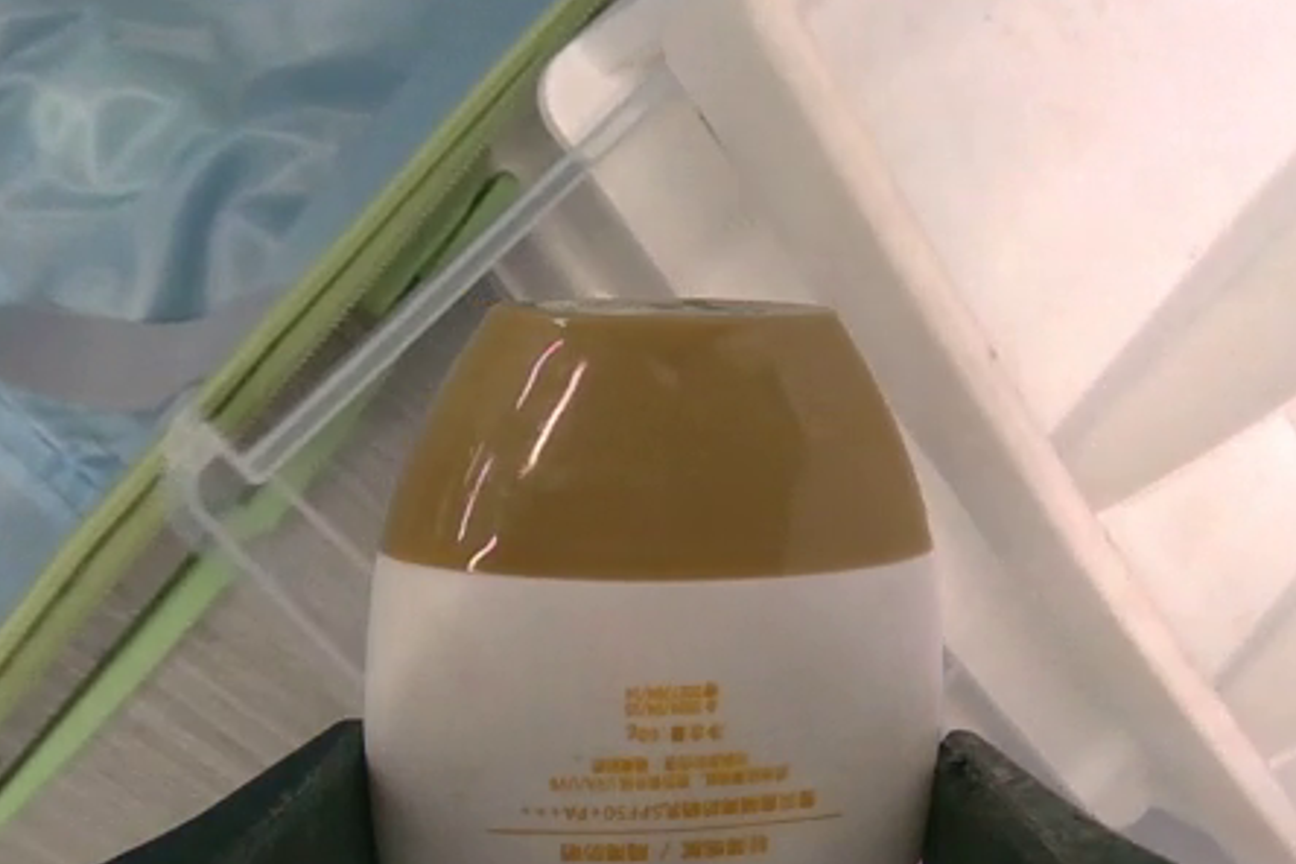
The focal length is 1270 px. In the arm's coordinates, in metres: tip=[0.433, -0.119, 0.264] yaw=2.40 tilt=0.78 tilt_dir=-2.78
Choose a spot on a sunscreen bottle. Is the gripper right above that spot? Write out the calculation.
Sunscreen bottle: pixel (655, 734)
Going straight down, the gripper lands at: (648, 755)
Error right in the image ≈ -0.011 m
Error up in the image ≈ 0.013 m
Image right, in the arm's axes = (cos(yaw), sin(yaw)) = (cos(2.40), sin(2.40)) = (-0.737, 0.675)
Image up, in the arm's axes = (-sin(yaw), cos(yaw)) = (-0.675, -0.737)
Move = error right · image right + error up · image up = -0.011 · (-0.737, 0.675) + 0.013 · (-0.675, -0.737) = (-0.001, -0.017) m
Goal = tip + move = (0.433, -0.119) + (-0.001, -0.017) = (0.432, -0.136) m
Distance to move = √((-0.001)² + (-0.017)²) = 0.017 m
Lined up (within 0.02 m)? 0.017 < 0.02, so yes
